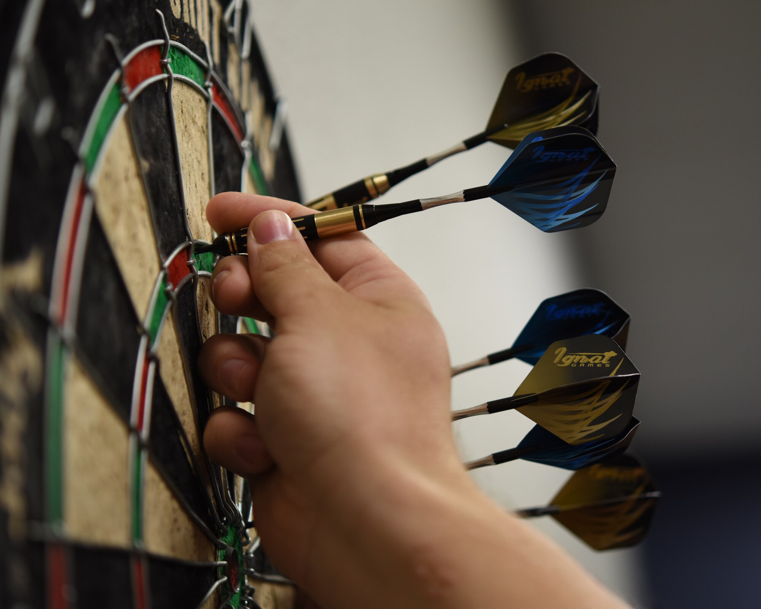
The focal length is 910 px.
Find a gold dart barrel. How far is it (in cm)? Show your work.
Pixel: (353, 193)
Edges: (306, 206), (388, 181)
Apparent size = √((388 − 306)² + (206 − 181)²) = 86 px
True size ≈ 3.4 cm
Depth = focal length × true size / apparent size = 910 × 3.4 / 86 = 36.0 cm
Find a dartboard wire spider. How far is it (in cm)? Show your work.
Pixel: (182, 199)
Edges: (160, 13), (224, 515)
Apparent size = √((224 − 160)² + (515 − 13)²) = 506 px
True size ≈ 18.2 cm
Depth = focal length × true size / apparent size = 910 × 18.2 / 506 = 32.7 cm
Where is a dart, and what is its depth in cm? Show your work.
Pixel: (521, 187)
Edges: (195, 248), (612, 169)
Apparent size = √((612 − 195)² + (248 − 169)²) = 424 px
True size ≈ 14.9 cm
Depth = focal length × true size / apparent size = 910 × 14.9 / 424 = 32.0 cm
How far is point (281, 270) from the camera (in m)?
0.29
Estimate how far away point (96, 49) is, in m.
0.26
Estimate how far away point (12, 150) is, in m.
0.22
